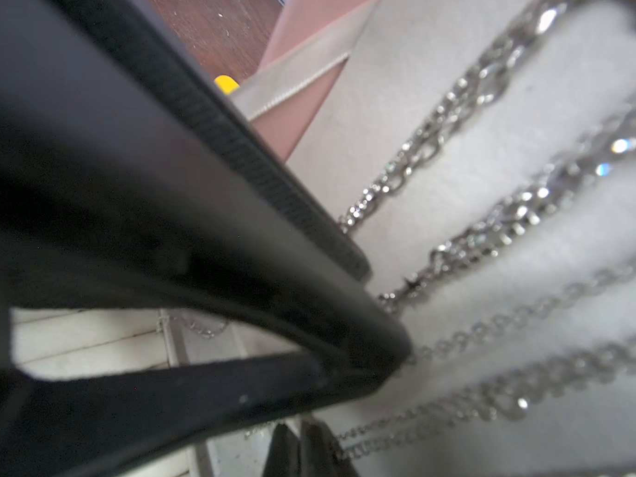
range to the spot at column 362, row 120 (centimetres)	9
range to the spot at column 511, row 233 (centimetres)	7
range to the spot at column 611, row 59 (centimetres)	5
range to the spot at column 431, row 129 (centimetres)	7
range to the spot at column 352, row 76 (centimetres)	8
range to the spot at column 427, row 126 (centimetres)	7
